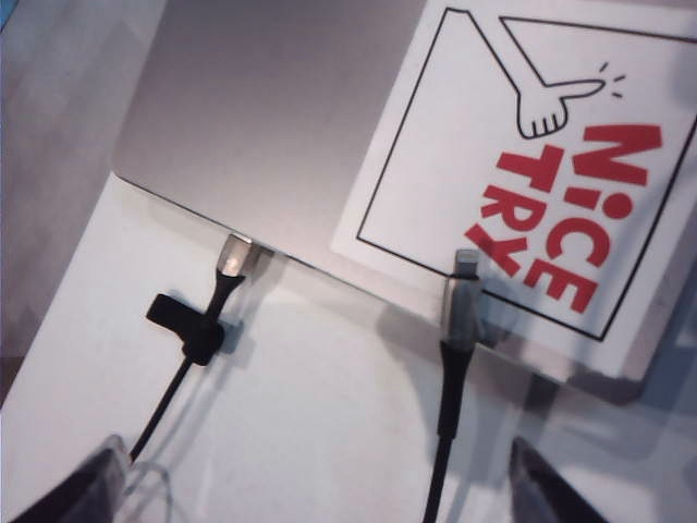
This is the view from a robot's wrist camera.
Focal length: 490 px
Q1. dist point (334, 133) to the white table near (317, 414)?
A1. About 4.0 inches, straight-line.

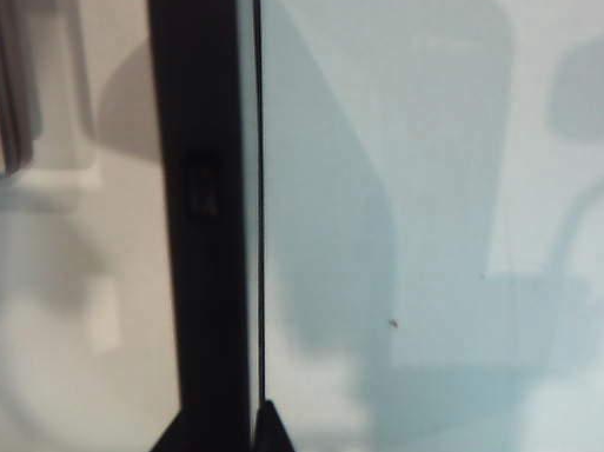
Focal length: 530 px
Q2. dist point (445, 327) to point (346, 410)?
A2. About 1.7 inches, straight-line.

